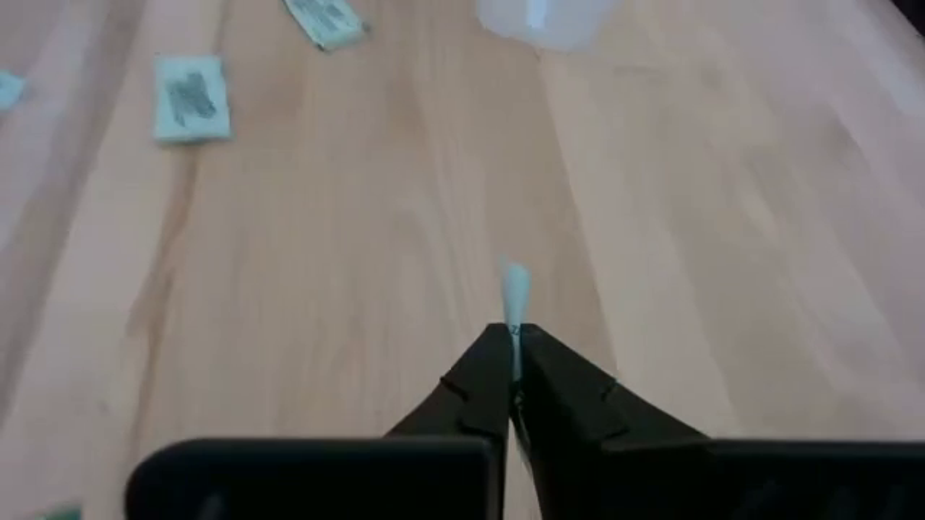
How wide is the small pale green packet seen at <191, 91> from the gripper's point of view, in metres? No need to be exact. Around 0.04 m across.
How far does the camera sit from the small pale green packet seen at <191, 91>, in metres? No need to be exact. 0.25 m or so.
